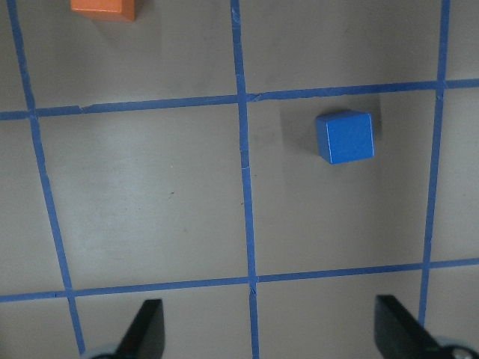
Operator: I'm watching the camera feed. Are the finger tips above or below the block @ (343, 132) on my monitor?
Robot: Below.
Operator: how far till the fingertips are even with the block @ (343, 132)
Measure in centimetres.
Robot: Roughly 22.5 cm.
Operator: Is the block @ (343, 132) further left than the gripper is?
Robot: no
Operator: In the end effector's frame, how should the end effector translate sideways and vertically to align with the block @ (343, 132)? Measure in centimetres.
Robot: 9.7 cm to the right; 8.4 cm up.
